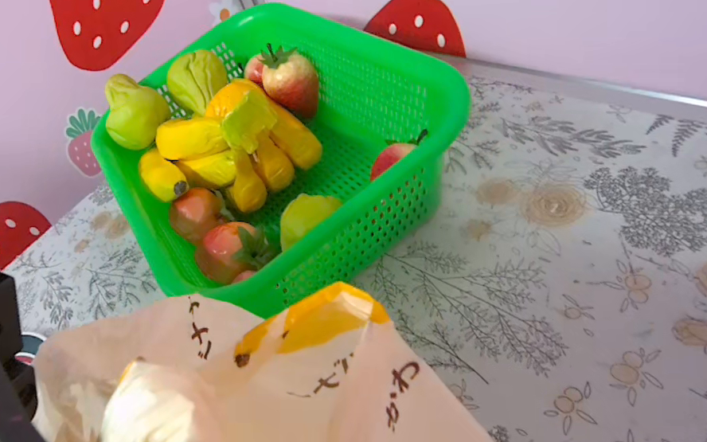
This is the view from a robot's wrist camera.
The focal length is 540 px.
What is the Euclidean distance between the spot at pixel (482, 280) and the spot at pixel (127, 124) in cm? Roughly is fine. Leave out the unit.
37
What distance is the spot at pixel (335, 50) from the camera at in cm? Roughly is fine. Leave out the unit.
52
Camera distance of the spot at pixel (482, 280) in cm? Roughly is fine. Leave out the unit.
42
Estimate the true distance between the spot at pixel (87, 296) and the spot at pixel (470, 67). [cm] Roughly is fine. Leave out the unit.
46
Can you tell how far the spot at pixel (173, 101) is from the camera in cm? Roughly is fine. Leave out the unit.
59
